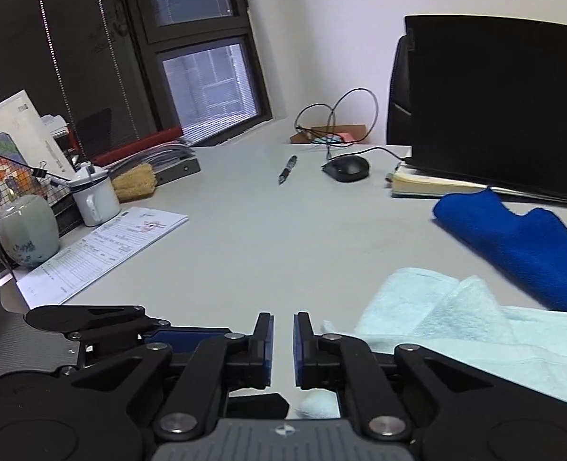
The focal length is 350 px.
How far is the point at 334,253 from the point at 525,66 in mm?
329

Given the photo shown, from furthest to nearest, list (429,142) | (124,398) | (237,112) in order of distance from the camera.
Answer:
(237,112)
(429,142)
(124,398)

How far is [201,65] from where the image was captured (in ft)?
5.162

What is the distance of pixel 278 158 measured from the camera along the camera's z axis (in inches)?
30.83

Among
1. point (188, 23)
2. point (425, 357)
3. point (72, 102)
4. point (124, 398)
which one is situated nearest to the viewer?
point (124, 398)

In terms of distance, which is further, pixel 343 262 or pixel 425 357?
pixel 343 262

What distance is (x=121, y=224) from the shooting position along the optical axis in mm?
635

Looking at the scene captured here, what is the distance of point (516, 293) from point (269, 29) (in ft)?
6.124

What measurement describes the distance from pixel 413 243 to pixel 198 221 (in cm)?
34.1

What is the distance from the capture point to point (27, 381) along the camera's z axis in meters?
0.118

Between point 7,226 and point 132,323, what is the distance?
50.5 centimetres

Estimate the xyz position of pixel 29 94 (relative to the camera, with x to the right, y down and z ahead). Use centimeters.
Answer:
(-90.0, -49.0, 95.5)

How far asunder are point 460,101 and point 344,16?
156.5cm

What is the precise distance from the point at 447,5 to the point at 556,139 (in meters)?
1.416

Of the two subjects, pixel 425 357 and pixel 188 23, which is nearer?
pixel 425 357

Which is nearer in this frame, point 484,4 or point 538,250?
point 538,250

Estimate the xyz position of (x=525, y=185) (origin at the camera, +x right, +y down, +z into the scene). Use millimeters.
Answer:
(315, -60, 382)

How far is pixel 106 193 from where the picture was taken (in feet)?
2.214

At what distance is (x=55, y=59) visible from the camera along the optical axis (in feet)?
3.295

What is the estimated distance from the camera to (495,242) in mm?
299

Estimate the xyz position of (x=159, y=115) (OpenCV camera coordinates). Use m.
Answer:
(-0.530, -0.491, 1.401)

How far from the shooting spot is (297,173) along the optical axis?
0.665 meters

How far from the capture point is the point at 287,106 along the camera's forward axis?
1.921 meters
